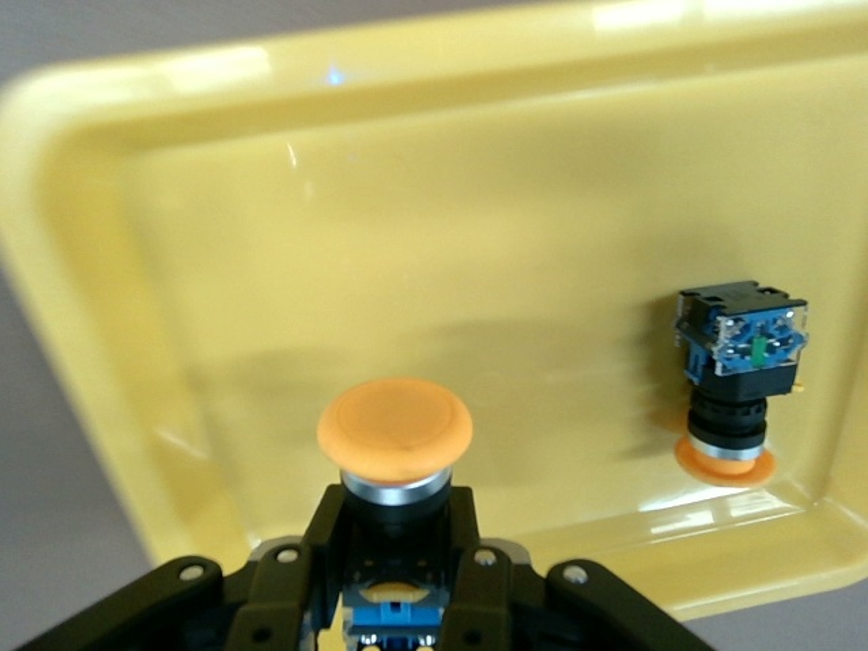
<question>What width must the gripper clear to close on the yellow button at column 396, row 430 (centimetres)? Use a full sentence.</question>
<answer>For the yellow button at column 396, row 430, the width is 3.8cm.</answer>
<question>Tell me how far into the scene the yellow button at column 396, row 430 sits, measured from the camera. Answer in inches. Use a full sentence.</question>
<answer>From where the picture was taken, the yellow button at column 396, row 430 is about 5.2in away.</answer>
